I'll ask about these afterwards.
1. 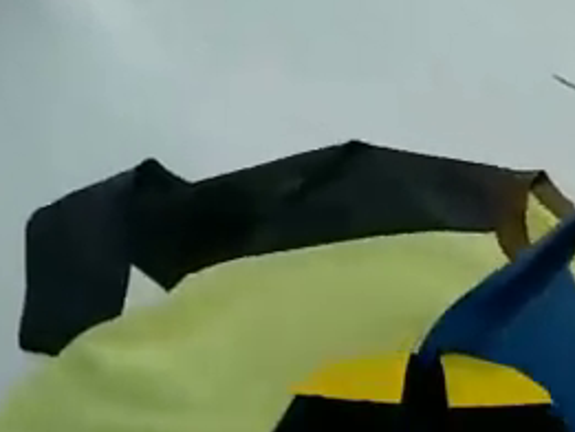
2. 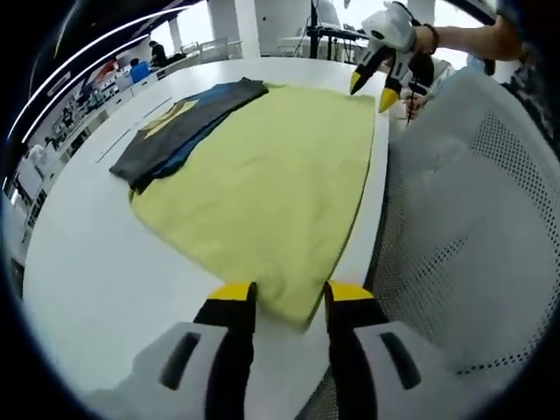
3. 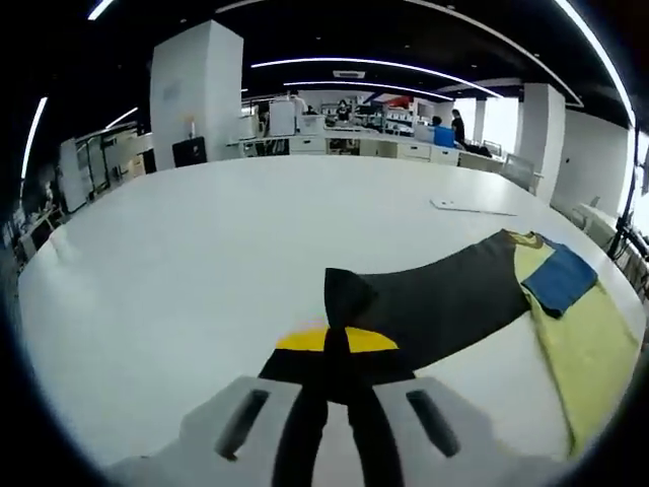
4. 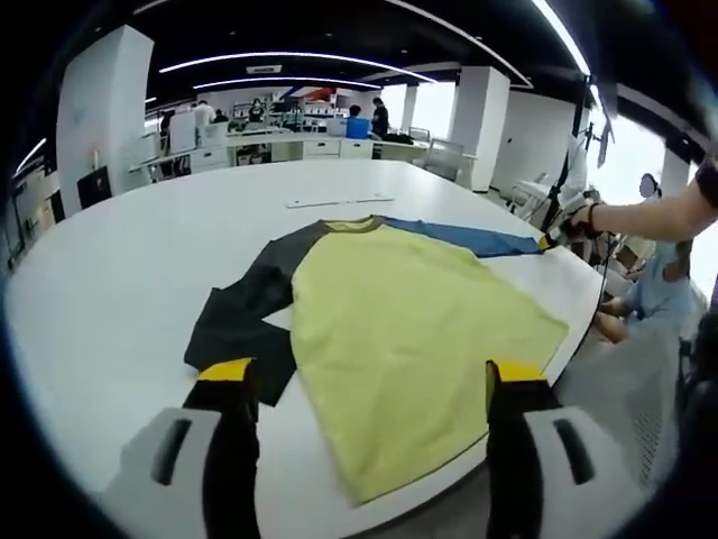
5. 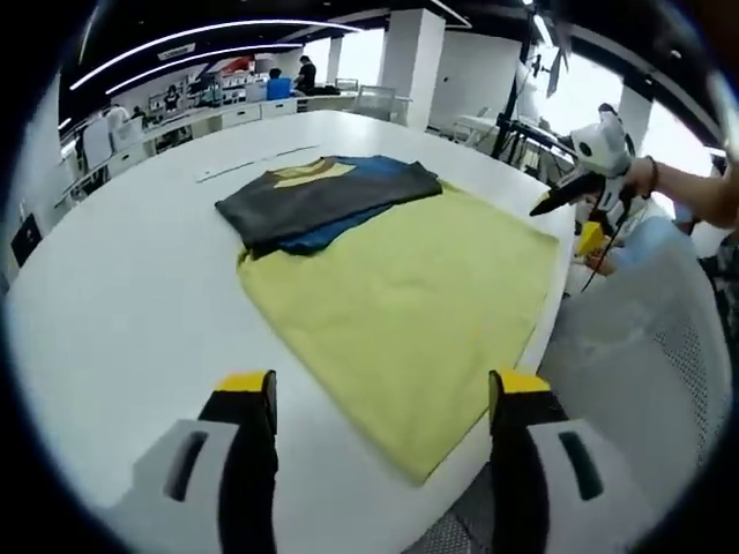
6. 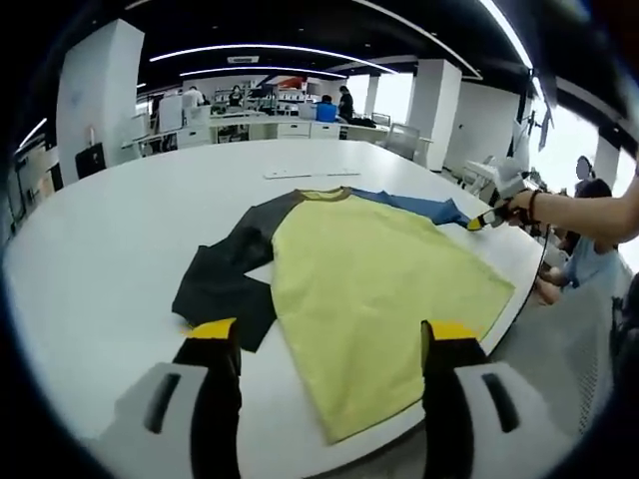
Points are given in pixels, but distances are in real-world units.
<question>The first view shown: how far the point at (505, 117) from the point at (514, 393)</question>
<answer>About 26.0 centimeters.</answer>
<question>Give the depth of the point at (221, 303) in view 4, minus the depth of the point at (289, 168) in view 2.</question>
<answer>4.9 centimeters.</answer>
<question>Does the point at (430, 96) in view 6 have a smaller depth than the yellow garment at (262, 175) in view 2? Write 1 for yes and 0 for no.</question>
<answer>0</answer>
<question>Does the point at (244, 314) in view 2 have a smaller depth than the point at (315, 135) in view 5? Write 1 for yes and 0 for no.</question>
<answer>1</answer>
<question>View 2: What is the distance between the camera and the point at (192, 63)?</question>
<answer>About 193.0 centimeters.</answer>
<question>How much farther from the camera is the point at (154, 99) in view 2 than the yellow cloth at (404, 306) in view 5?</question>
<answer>24.3 centimeters.</answer>
